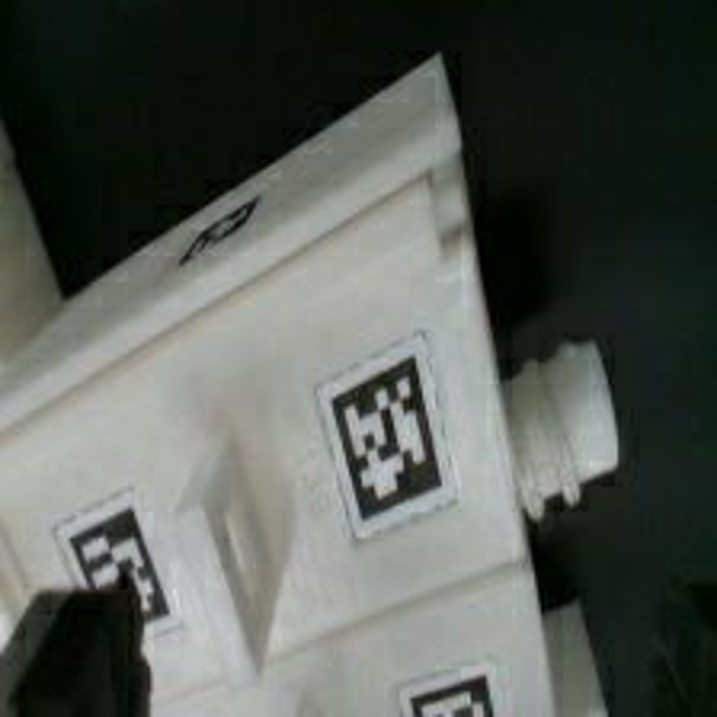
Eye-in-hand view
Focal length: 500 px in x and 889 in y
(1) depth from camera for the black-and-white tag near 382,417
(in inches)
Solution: I'd say 4.4 inches.
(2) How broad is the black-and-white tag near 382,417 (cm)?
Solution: That'd be about 2.4 centimeters.
